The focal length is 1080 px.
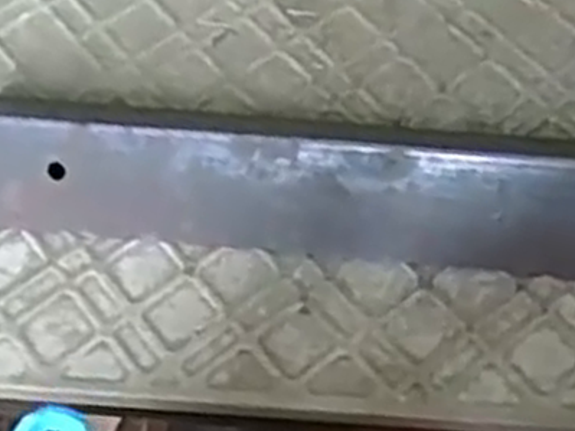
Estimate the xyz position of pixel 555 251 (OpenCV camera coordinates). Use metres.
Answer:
(0.079, 0.011, 0.313)

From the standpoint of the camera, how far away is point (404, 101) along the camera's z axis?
353 millimetres

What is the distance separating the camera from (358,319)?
31.7cm

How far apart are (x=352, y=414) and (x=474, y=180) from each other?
0.075 metres

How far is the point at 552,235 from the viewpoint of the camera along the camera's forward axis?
1.022 feet

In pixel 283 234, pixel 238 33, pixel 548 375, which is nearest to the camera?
pixel 548 375

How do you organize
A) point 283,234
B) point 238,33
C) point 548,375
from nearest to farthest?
point 548,375
point 283,234
point 238,33

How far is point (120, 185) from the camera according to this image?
1.102 feet

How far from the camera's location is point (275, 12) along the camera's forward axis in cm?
37.9

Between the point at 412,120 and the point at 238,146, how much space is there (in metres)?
0.062

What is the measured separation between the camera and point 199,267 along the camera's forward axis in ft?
1.098

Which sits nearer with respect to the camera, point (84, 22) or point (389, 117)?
point (389, 117)

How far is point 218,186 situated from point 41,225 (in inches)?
2.32

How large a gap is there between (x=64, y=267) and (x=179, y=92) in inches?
2.77

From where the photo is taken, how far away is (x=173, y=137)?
327mm

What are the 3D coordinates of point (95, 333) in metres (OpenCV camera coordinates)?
(-0.055, 0.035, 0.328)

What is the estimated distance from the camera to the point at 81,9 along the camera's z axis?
39.2 cm

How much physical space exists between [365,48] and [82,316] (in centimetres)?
12.7

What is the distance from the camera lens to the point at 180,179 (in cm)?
32.9

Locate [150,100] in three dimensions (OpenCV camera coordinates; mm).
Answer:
(-45, -38, 369)

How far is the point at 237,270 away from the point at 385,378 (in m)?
0.058

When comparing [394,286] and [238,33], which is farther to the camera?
[238,33]

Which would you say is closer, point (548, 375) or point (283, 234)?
point (548, 375)
